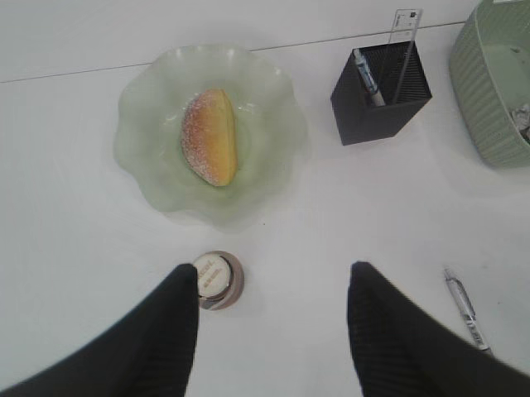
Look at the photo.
**What would a ruler say the bread @ <213, 136> is, lengthwise?
A) 242 millimeters
B) 111 millimeters**
B)

**Not the length, the width: how wide is the bread @ <213, 136>?
A) 427 millimeters
B) 226 millimeters
C) 119 millimeters
D) 63 millimeters**
D)

**I need the actual distance from the pen holder @ <377, 116> to the plate @ <145, 165>, not the on-screen one.
A) 123 millimeters
B) 266 millimeters**
B)

**the pen holder @ <377, 116>, width
A) 123 millimeters
B) 30 millimeters
C) 60 millimeters**
A)

